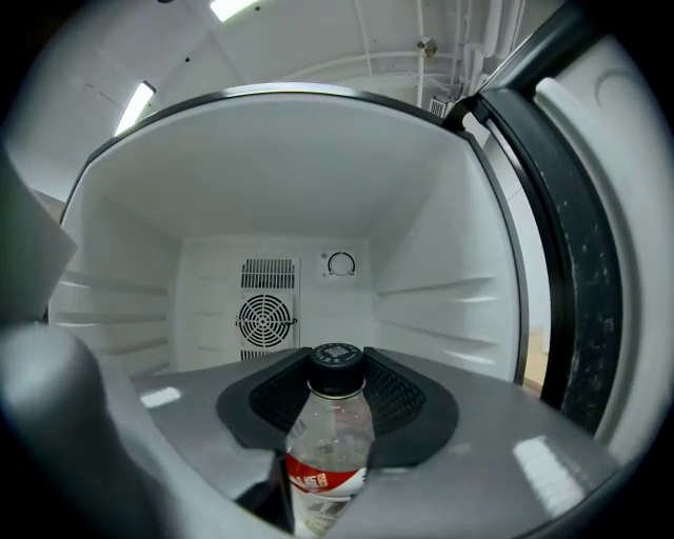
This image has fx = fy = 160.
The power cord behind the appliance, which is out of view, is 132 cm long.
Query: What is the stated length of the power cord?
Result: 132 cm
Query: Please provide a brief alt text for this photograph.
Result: A gripper holds a dark-capped bottle in front of the white interior of a small refrigerator.
Query: Tell me how far into the scene the back wall fan seen at (266,319) sits, measured from the camera.
Result: About 22.8 cm.
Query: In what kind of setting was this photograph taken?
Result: It was taken indoors, in a room with a white ceiling, bright light fixtures and exposed pipes.
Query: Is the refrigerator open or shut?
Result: Open
